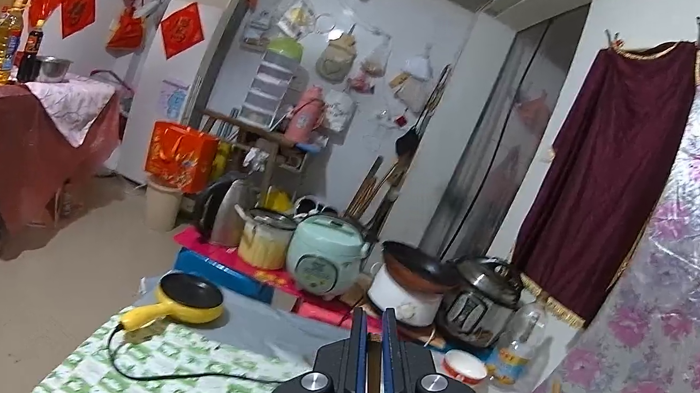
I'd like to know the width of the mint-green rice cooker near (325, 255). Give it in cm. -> 20.5
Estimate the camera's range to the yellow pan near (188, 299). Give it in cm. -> 58.3
